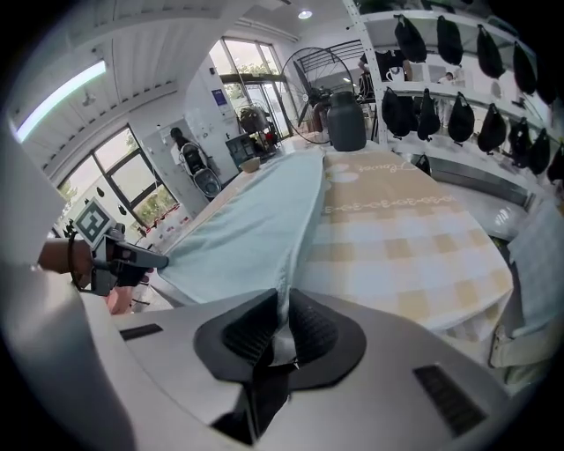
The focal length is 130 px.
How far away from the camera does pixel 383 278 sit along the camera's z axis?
0.118 meters

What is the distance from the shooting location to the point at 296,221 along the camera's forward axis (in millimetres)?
199

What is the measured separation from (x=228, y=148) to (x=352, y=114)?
3.239m

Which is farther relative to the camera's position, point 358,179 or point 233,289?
point 358,179

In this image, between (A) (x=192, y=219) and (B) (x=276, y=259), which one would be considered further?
(A) (x=192, y=219)

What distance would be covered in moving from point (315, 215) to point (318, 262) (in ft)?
0.269

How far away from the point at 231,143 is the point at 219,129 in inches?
16.77

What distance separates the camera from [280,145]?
405.0cm

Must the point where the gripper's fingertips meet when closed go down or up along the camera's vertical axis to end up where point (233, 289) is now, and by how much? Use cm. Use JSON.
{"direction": "down", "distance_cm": 2.6}

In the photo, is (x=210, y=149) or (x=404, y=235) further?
(x=210, y=149)

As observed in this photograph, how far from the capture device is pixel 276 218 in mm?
220

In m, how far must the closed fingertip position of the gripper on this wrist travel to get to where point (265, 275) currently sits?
0.043

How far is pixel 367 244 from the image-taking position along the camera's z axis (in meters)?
0.156

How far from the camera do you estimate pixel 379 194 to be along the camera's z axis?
0.724ft

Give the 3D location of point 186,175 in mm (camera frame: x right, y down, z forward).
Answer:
(-1916, -940, 2178)

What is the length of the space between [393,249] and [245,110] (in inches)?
172.96

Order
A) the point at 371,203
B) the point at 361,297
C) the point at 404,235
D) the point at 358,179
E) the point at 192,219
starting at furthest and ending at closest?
1. the point at 192,219
2. the point at 358,179
3. the point at 371,203
4. the point at 404,235
5. the point at 361,297

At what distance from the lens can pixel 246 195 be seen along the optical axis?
0.342 metres

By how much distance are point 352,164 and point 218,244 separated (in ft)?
1.344

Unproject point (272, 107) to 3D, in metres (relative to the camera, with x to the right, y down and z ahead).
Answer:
(-0.429, -4.357, 4.052)

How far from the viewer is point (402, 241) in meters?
0.138

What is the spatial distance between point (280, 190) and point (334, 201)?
124 millimetres

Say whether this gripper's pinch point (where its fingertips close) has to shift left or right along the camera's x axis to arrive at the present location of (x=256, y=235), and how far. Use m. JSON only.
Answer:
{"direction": "left", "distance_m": 0.035}

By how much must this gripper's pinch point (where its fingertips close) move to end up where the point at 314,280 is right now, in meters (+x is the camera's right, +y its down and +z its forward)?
(0.042, 0.014, 0.040)

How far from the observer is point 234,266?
0.548 feet

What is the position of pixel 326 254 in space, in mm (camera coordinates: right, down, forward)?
(56, 41, 169)

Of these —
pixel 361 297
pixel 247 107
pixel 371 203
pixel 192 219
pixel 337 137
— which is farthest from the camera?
pixel 247 107
